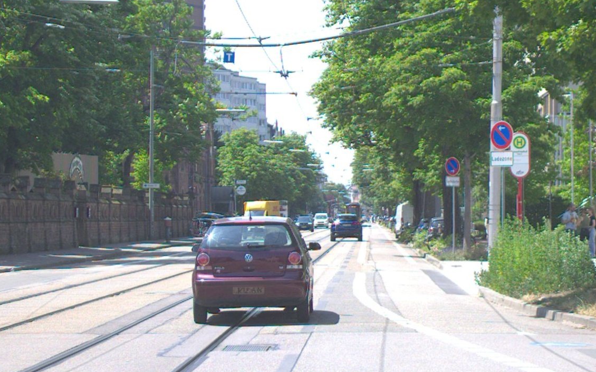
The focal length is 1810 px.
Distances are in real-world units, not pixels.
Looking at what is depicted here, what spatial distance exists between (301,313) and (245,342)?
2.45 metres

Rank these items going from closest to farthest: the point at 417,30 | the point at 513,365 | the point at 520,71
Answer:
1. the point at 513,365
2. the point at 417,30
3. the point at 520,71

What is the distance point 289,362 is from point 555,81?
134ft

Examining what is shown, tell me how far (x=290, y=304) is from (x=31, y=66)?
47272 mm

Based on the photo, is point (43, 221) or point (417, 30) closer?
point (417, 30)

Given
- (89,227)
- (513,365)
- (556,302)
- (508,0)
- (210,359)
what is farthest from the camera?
(89,227)

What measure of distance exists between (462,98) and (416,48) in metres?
2.96

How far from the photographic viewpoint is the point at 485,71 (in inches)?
2410

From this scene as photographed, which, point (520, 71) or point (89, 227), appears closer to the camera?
point (520, 71)

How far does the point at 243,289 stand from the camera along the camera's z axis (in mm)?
23629

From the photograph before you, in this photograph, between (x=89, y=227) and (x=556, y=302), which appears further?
(x=89, y=227)

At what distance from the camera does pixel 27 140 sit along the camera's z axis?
77496 millimetres

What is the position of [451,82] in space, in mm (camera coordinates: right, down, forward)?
(4923, -3301, 58098)

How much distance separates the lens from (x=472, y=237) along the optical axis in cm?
6891

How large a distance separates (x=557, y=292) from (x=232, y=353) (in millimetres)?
11984

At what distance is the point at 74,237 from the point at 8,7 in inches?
560

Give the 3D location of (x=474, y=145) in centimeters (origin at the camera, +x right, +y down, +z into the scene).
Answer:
(604, -139, 6190)

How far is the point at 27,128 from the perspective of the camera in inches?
2747

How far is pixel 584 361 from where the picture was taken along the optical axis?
19.0 metres

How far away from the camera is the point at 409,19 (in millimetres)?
64404

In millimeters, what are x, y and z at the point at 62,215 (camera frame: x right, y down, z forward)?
(-9363, 1153, 71824)

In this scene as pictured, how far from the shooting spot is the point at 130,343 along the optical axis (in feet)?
71.8

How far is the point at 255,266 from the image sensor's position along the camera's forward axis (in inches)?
947
